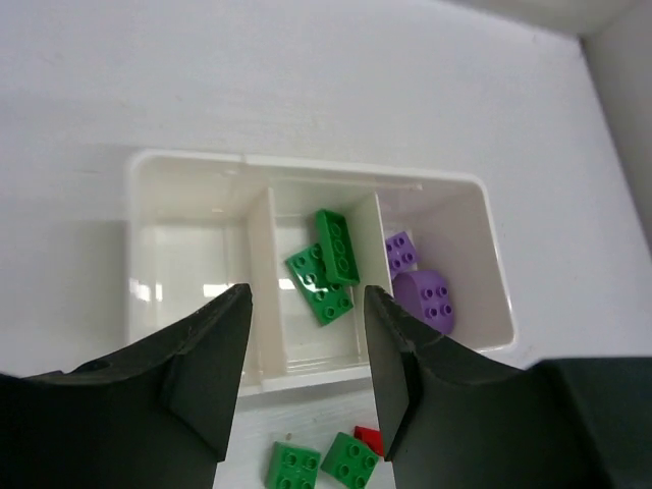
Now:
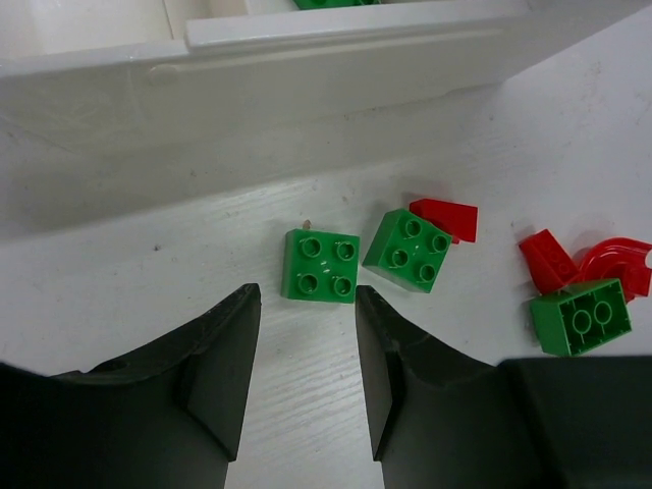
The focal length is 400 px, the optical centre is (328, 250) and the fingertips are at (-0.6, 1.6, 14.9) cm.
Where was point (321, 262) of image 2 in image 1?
[296, 470]
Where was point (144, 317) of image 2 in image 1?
out of view
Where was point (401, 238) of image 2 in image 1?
[346, 457]
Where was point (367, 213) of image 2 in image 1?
[327, 431]
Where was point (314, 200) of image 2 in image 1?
[295, 418]
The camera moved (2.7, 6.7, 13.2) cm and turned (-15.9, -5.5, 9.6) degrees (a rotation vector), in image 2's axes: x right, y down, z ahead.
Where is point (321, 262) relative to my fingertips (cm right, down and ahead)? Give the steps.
Match in image 1: (296, 470)
Lens distortion: small
Without the rotation = (296, 470) rotated by (15.9, 5.5, -9.6) degrees = (360, 341)
Parallax in y = 341 - 262 = 79 px
Pixels from centre = 341 - 250 = 91 px
Depth = (focal length * move down - pixels from centre * move ahead) / parallax = (400 * 6.7 - 91 * 13.2) / 79 = (2680 - 1201.2) / 79 = 1478.8 / 79 = 18.7 cm
Right of the camera = (x - centre x) * depth / focal length = (321 - 328) * 18.7 / 400 = -0.3 cm
Down from the camera = (y - centre y) * depth / focal length = (262 - 250) * 18.7 / 400 = 0.6 cm
Offset = (right, down, depth) - fingertips = (-0.3, 0.6, 18.7) - (-0.6, 1.6, 14.9) = (0.3, -1.0, 3.8) cm
If I closed now, would that point be between the fingertips? no
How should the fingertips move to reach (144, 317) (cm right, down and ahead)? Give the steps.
Match in image 1: out of view, so can't triangulate
Depth by eye ~ 17.5 cm
Right of the camera = (x - centre x) * depth / focal length = (144 - 328) * 17.5 / 400 = -8.1 cm
Down from the camera = (y - centre y) * depth / focal length = (317 - 250) * 17.5 / 400 = 2.9 cm
Offset = (right, down, depth) - fingertips = (-8.1, 2.9, 17.5) - (-0.6, 1.6, 14.9) = (-7.5, 1.3, 2.6) cm
If I closed now, would that point be between the fingertips? no
